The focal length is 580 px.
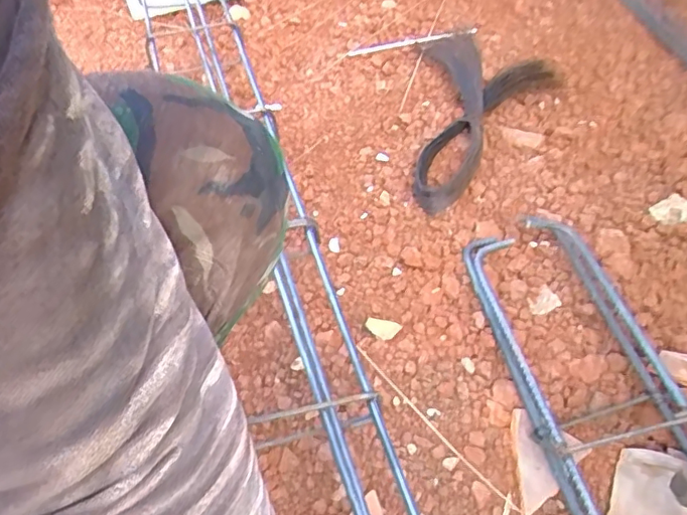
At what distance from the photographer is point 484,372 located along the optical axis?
0.662 metres

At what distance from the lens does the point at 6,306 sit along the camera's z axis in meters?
0.165

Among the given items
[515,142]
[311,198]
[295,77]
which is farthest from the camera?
[295,77]

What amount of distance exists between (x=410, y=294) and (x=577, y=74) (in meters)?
0.669

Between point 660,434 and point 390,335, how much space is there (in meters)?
0.302

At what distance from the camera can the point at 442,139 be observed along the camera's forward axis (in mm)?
898

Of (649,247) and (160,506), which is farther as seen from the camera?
(649,247)

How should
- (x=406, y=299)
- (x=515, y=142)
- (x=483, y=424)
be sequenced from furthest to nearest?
(x=515, y=142)
(x=406, y=299)
(x=483, y=424)

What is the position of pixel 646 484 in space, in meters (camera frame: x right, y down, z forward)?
(0.297, 0.223, 0.565)

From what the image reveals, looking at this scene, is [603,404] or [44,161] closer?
[44,161]

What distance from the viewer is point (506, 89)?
103.1 cm

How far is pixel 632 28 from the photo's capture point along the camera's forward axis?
1225 mm

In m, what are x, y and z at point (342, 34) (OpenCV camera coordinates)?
(-0.001, -0.432, 1.114)

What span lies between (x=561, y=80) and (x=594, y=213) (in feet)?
1.220

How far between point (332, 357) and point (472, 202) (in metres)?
0.339

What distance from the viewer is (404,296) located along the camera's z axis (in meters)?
0.725

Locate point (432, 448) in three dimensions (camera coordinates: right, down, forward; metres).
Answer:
(0.095, 0.203, 0.611)

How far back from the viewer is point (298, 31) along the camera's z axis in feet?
3.710

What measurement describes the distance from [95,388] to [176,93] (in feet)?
0.477

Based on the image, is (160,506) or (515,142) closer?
(160,506)

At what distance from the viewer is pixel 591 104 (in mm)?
1076

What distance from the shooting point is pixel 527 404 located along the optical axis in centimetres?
62.5

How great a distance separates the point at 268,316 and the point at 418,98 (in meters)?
0.500
